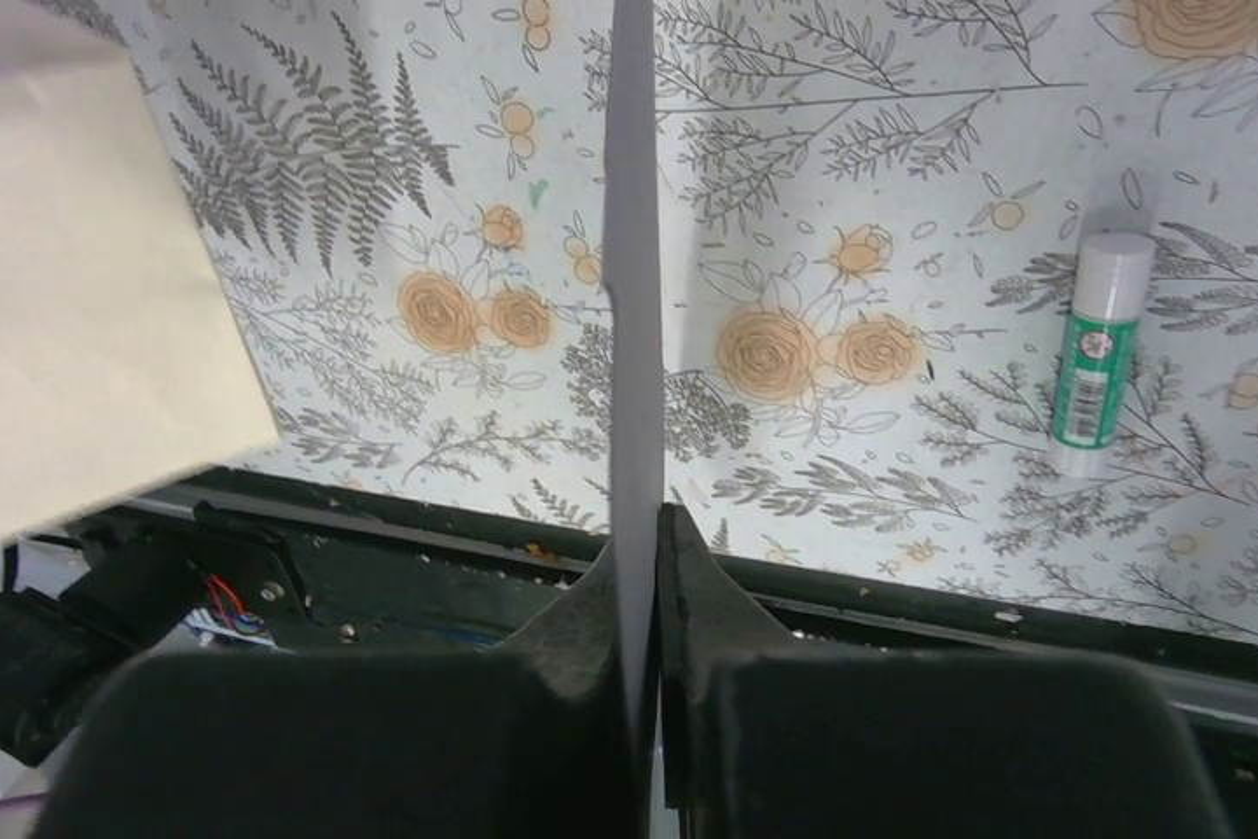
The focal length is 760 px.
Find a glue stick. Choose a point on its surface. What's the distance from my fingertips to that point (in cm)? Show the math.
Where the fingertips would meet: pixel (658, 521), depth ≈ 14.9 cm
Glue stick: pixel (1115, 257), depth ≈ 22.2 cm
Forward = object depth - fingertip depth = 22.2 - 14.9 = 7.3 cm
Right of the fingertips ≈ 13.5 cm
Down from the fingertips ≈ -6.9 cm
Total distance = √(forward² + right² + down²) = √(7.3² + 13.5² + (-6.9)²) = 16.8 cm
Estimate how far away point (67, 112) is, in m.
0.17
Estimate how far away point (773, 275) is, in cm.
27.7
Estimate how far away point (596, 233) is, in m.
0.29
